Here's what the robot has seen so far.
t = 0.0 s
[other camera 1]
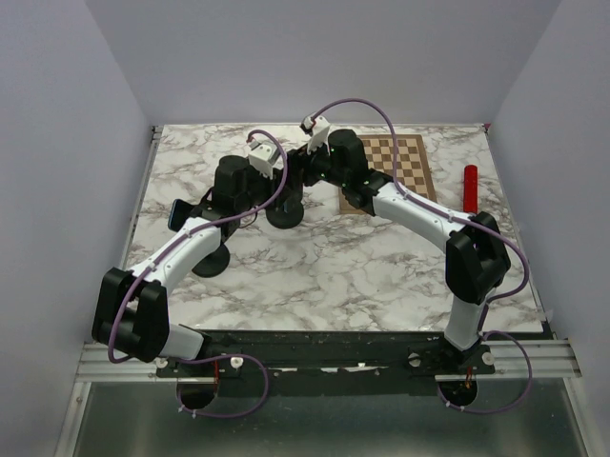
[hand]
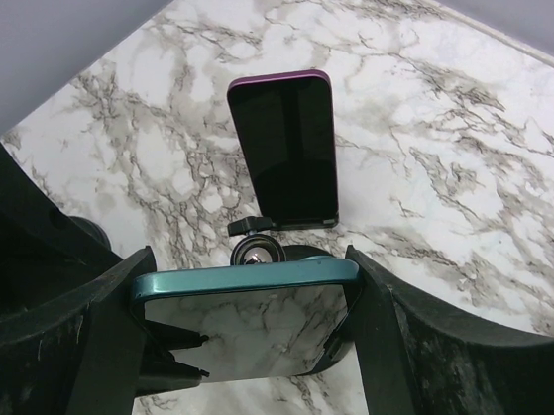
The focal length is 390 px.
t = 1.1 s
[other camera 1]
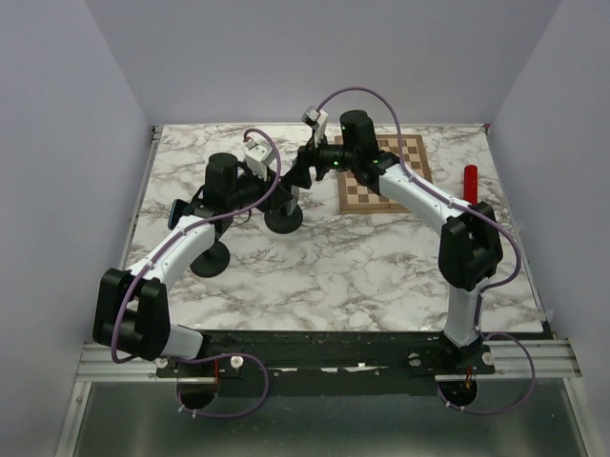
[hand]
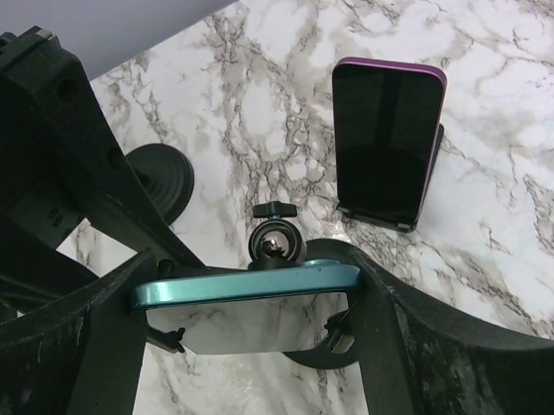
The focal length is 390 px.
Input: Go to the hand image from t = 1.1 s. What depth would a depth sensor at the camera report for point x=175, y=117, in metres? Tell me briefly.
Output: The estimated depth of point x=175, y=117 from the camera is 0.487 m.
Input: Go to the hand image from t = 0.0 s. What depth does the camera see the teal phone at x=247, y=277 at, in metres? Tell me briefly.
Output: Seen from the camera, the teal phone at x=247, y=277 lies at a depth of 0.107 m.
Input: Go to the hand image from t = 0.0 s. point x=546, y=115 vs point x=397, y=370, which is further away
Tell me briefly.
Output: Of the two, point x=546, y=115 and point x=397, y=370, the farther is point x=546, y=115.
